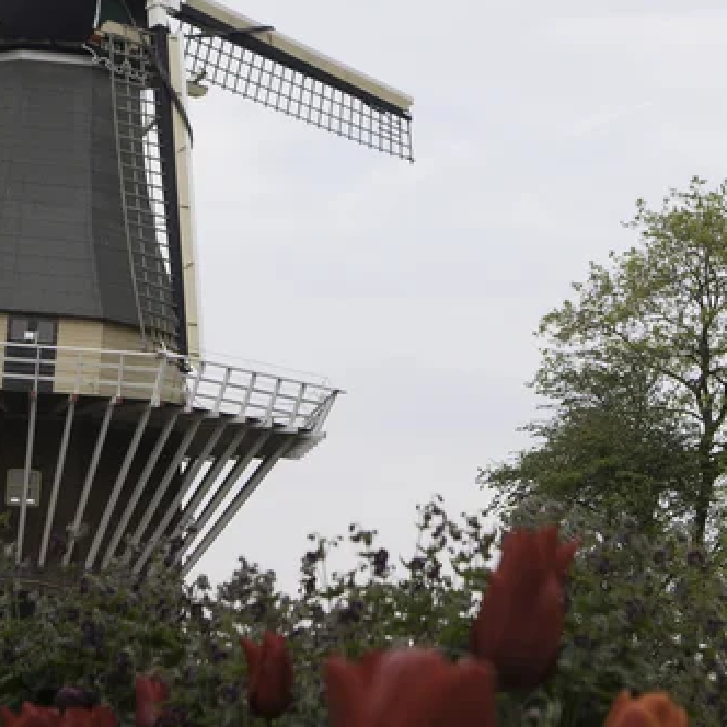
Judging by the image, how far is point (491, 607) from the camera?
194cm

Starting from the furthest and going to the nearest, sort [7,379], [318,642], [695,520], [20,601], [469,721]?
1. [695,520]
2. [7,379]
3. [20,601]
4. [318,642]
5. [469,721]

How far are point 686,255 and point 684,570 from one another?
2629cm

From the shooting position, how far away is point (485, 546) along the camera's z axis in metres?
6.03

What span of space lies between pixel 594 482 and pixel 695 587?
87.3 ft

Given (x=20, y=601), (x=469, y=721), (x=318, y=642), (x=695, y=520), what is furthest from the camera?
(x=695, y=520)

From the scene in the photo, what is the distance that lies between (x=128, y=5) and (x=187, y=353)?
21.9 feet

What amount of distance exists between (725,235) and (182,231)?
1175 cm

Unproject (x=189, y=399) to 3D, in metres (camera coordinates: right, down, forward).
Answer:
(-2.66, 0.55, 24.15)

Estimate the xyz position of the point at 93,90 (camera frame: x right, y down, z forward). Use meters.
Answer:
(-4.74, -4.78, 27.48)

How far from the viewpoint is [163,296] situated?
86.8ft

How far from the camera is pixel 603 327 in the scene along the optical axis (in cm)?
3275

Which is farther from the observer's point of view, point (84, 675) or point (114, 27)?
point (114, 27)

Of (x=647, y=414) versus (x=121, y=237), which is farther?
(x=647, y=414)

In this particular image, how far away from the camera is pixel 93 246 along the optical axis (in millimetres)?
26213

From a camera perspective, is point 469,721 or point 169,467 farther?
point 169,467

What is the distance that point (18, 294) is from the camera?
25516 millimetres

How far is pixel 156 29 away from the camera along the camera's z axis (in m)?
27.1

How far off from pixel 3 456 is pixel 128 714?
20.3 meters

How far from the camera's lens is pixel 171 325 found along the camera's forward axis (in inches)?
1029

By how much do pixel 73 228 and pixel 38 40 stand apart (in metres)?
3.69

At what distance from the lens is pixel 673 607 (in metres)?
6.09

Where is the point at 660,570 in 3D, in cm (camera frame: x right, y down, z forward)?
(116, 81, 613)
